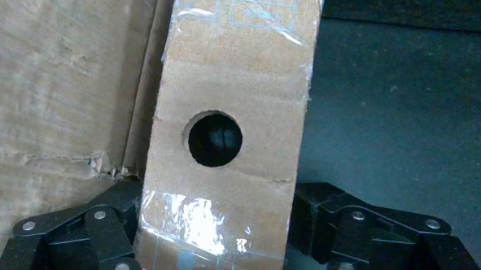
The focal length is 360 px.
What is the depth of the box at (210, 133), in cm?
12.7
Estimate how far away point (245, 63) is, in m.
0.125
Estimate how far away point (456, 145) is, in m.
0.212
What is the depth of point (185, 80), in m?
0.128
